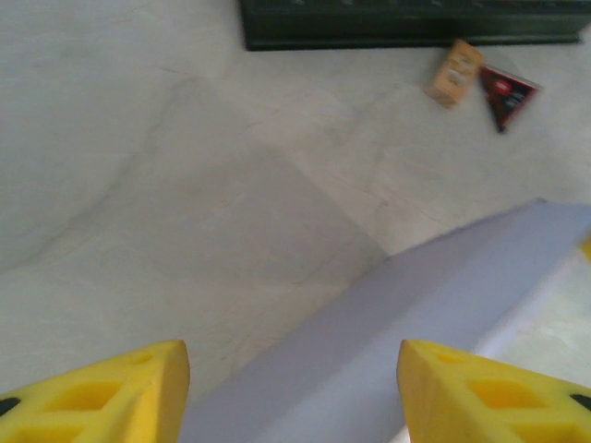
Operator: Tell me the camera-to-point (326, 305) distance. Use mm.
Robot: It's about 273mm away.
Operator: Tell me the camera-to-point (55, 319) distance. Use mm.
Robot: It's about 235mm away.
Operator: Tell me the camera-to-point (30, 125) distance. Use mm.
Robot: It's about 253mm away.
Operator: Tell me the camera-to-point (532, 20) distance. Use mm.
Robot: It's about 327mm away.
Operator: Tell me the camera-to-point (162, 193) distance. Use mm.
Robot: It's about 263mm away.
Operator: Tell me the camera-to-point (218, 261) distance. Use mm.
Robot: It's about 263mm away.
